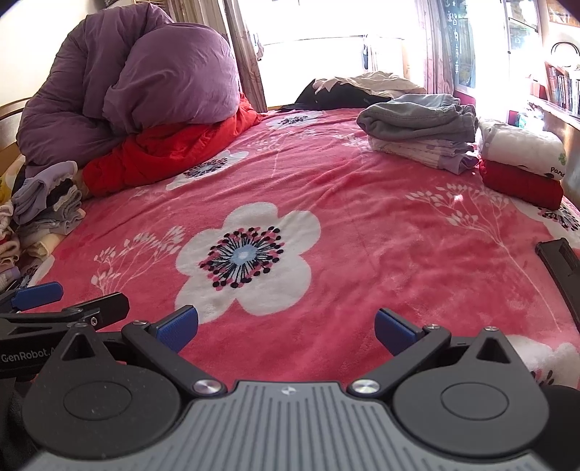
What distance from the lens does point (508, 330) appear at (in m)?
0.203

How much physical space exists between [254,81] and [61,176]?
186.0 cm

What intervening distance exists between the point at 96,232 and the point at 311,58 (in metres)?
3.279

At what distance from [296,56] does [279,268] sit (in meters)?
3.353

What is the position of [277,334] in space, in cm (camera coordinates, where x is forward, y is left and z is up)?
(27.0, 1.0, -9.3)

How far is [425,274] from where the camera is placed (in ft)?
0.954

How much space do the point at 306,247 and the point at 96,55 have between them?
2.788ft

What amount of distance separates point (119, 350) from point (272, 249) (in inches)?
11.93

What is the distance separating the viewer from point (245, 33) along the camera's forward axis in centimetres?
161.8

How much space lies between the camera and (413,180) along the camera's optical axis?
44.3 centimetres

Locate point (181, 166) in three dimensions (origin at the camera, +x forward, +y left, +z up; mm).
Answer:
(662, 282, 208)

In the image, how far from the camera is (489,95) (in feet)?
3.970

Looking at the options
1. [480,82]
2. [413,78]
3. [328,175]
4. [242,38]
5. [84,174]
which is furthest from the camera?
[413,78]

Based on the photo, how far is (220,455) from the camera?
0.036 meters

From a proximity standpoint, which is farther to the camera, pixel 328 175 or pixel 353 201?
pixel 328 175

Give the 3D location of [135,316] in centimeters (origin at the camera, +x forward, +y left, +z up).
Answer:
(30.7, 20.0, -9.5)

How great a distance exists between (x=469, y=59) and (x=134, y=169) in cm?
218.7

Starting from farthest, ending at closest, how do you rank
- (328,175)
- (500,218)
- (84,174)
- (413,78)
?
(413,78) → (84,174) → (328,175) → (500,218)

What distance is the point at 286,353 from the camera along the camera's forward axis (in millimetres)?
251

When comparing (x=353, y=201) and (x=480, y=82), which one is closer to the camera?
(x=353, y=201)

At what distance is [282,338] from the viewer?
0.265m

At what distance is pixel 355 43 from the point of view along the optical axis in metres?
2.566

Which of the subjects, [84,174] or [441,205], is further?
[84,174]
